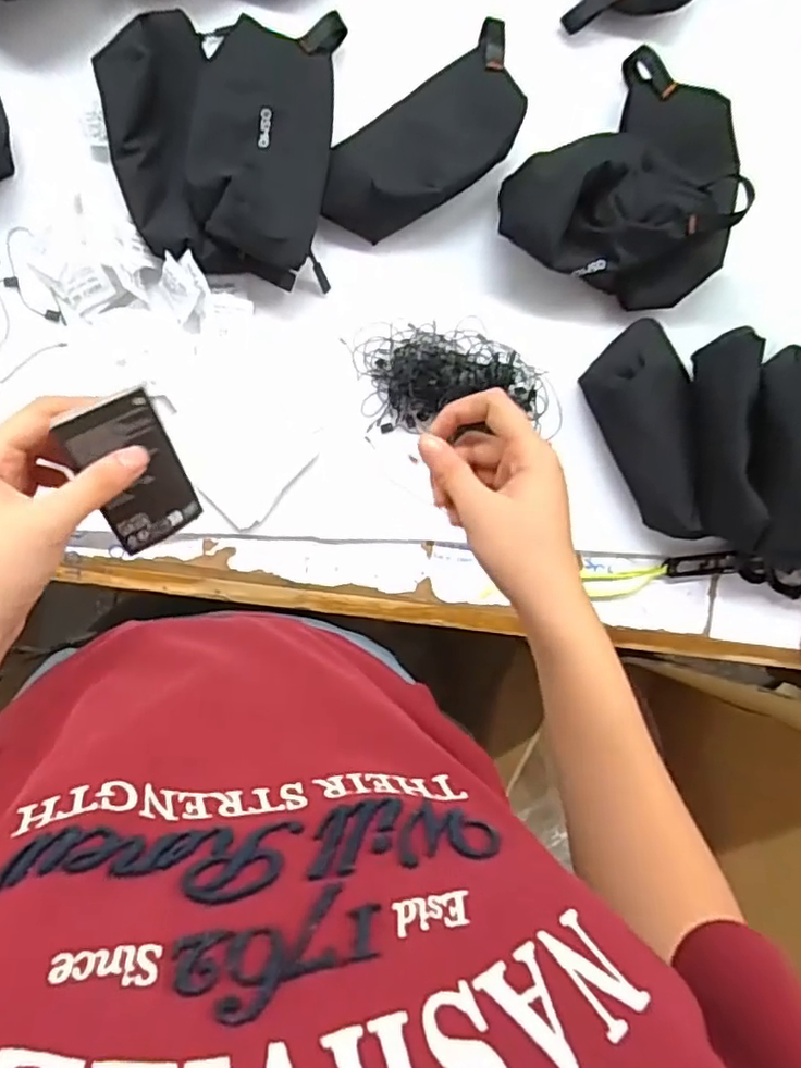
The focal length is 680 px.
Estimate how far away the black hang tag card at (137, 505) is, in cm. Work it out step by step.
Opposite edges: (89, 407), (156, 545)
Actual size ≈ 8.0 cm
Size in pixels = √((156 − 89)² + (545 − 407)²) = 153 px
Distance from the camera = focal length × actual size ÷ size in pixels = 680 × 8.0 ÷ 153 = 35.6 cm
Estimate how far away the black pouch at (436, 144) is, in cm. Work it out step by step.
Opposite edges: (321, 213), (503, 58)
Actual size ≈ 19.4 cm
Size in pixels = √((503 − 321)² + (213 − 58)²) = 239 px
Distance from the camera = focal length × actual size ÷ size in pixels = 680 × 19.4 ÷ 239 = 55.2 cm
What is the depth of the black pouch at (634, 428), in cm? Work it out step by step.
Opposite edges: (614, 339), (705, 535)
Actual size ≈ 18.5 cm
Size in pixels = √((705 − 614)² + (535 − 339)²) = 216 px
Distance from the camera = focal length × actual size ÷ size in pixels = 680 × 18.5 ÷ 216 = 58.2 cm
